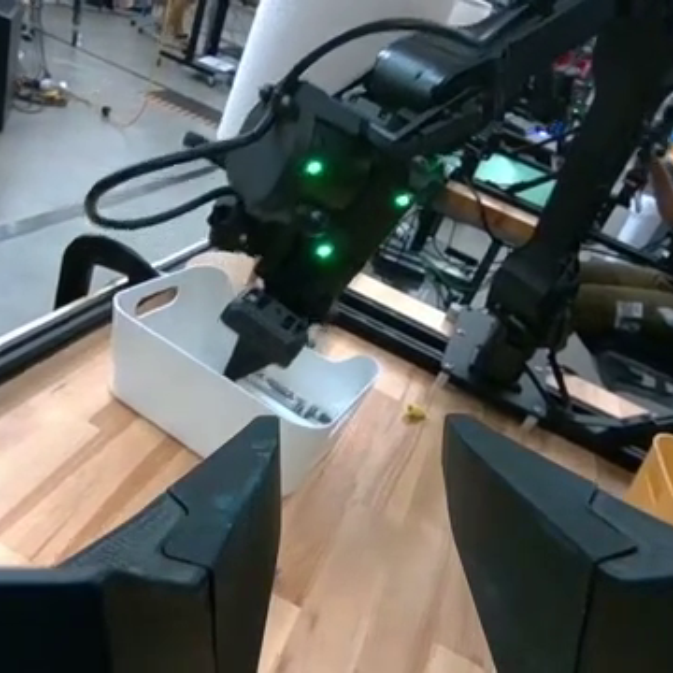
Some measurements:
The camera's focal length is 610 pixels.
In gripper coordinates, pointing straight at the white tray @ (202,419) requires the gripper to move down.
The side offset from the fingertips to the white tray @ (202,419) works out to 0.09m left.
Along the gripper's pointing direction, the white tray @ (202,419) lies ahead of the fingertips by 0.31m.
